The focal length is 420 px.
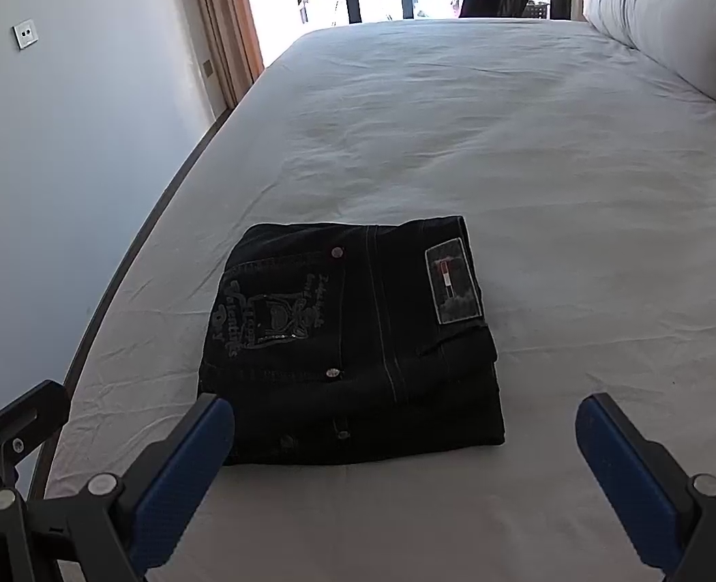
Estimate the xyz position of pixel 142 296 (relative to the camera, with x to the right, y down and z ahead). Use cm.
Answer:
(-27.3, 0.9, 48.2)

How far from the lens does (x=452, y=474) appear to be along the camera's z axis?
298mm

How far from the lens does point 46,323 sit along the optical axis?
1141 millimetres

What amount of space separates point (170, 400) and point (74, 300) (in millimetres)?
1243

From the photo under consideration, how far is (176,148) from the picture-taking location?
1.976m

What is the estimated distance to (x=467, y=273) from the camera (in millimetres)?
368

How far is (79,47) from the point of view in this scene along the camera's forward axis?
1.097 meters

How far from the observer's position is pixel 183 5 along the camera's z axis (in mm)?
1711

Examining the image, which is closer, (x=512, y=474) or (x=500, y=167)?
(x=512, y=474)

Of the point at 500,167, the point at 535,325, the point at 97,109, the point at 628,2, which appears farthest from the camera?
the point at 97,109

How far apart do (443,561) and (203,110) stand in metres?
2.481

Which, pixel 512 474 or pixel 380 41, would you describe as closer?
pixel 512 474

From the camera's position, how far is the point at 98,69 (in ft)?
4.080

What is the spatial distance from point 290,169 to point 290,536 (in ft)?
1.772

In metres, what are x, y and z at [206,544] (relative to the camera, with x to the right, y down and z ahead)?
(-0.128, 0.205, 0.281)

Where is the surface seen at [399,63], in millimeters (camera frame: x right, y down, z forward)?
(100, -601, 994)

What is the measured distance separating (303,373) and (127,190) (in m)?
1.628

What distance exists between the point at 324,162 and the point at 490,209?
0.947 feet

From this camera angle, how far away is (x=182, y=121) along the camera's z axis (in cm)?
198.7

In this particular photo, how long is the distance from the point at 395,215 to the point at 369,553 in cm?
39.6

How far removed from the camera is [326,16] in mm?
2611

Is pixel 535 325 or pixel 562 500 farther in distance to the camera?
pixel 535 325

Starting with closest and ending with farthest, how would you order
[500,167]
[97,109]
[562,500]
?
[562,500]
[500,167]
[97,109]
